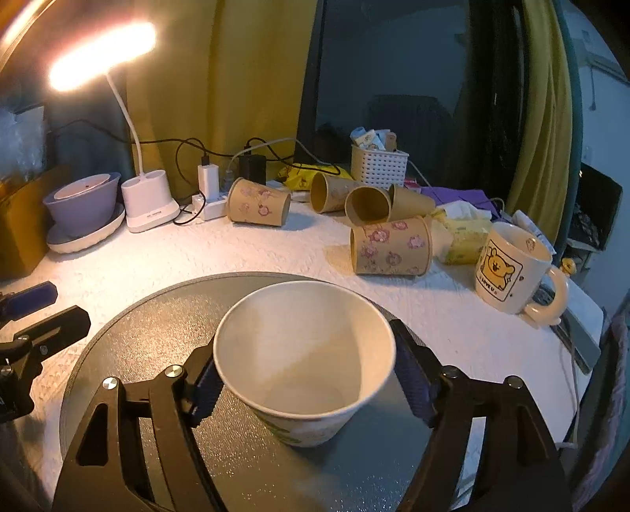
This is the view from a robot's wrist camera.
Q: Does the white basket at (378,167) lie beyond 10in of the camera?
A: Yes
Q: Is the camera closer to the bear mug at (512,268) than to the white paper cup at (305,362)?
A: No
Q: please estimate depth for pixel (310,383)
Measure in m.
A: 0.137m
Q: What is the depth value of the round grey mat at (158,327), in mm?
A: 181mm
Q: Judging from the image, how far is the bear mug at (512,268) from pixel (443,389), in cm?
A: 22.7cm
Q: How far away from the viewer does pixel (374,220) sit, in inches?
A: 15.7in
